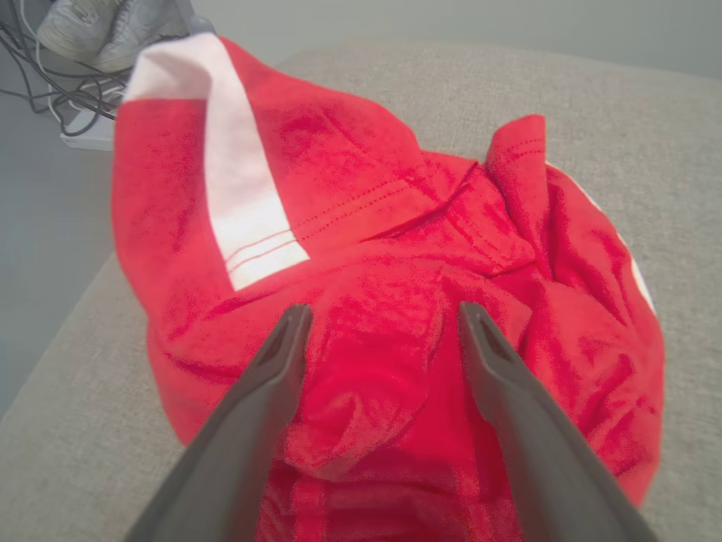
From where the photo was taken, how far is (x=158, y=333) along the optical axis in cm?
12.3

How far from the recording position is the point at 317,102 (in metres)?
0.144

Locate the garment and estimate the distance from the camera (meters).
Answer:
(362, 189), 0.149 meters

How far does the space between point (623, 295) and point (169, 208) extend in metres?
0.162

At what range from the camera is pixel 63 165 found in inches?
33.26

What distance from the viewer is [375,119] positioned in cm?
15.1

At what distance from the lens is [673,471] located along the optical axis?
10.5 centimetres

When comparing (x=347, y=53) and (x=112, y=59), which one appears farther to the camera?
(x=112, y=59)

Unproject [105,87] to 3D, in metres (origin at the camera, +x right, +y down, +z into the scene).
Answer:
(-0.591, -0.425, 0.903)

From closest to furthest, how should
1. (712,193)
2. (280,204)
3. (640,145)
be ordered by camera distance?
(280,204)
(712,193)
(640,145)

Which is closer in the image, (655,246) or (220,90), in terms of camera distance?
(220,90)

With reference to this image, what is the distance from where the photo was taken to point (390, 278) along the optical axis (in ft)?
0.381

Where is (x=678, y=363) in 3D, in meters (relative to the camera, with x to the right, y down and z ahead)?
(0.116, 0.034, 0.122)

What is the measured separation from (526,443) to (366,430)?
4.3cm

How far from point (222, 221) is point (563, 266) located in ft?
0.409

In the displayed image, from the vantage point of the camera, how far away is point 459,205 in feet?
0.506

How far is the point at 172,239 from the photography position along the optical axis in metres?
0.135

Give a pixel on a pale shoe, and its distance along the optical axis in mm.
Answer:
(98,30), 872 mm
